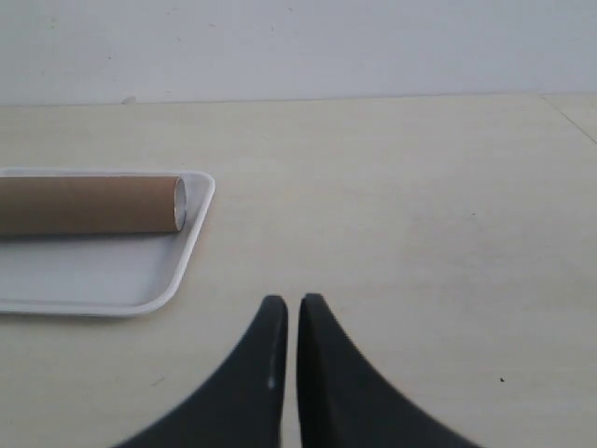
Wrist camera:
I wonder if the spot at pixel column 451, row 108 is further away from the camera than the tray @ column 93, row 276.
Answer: Yep.
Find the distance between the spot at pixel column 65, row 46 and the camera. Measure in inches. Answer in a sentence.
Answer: Measured from the camera, the spot at pixel column 65, row 46 is 25.0 inches away.
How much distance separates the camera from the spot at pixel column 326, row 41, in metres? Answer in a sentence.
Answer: Along the camera's viewing axis, the spot at pixel column 326, row 41 is 0.635 metres out.
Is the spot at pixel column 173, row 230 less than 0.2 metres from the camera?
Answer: Nope.
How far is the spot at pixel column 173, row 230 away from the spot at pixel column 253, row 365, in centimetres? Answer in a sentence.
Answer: Between the spot at pixel column 173, row 230 and the spot at pixel column 253, row 365, the distance is 35.1 centimetres.
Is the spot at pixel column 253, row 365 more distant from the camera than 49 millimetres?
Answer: Yep.
